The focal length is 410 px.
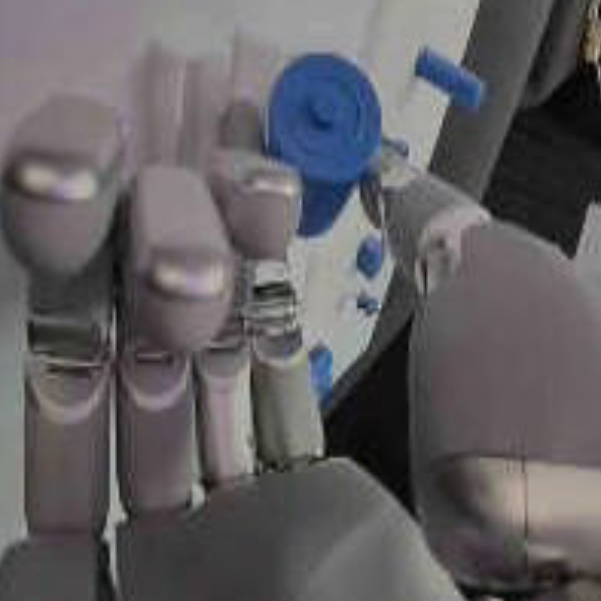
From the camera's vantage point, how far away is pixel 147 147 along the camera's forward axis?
12.6 centimetres

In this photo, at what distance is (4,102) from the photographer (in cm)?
8.4

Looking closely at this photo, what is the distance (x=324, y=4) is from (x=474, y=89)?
113 millimetres

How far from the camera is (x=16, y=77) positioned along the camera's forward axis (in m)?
0.083

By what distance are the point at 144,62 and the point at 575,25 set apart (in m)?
1.557

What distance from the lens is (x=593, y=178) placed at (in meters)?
1.854

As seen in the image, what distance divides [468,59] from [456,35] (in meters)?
0.057

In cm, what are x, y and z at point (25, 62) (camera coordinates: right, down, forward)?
(-7.0, -4.5, 8.3)

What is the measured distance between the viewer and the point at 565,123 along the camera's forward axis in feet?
7.198

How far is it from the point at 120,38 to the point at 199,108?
3.8cm

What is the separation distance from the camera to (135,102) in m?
0.114

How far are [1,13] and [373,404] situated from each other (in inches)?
37.94

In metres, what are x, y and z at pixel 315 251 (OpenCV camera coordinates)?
(0.009, -0.024, 0.251)

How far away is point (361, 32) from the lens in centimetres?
17.9

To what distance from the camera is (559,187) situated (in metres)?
1.720

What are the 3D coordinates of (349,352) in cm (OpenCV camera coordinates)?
(5.1, 4.4, 43.2)

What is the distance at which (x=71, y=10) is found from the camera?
0.279 ft
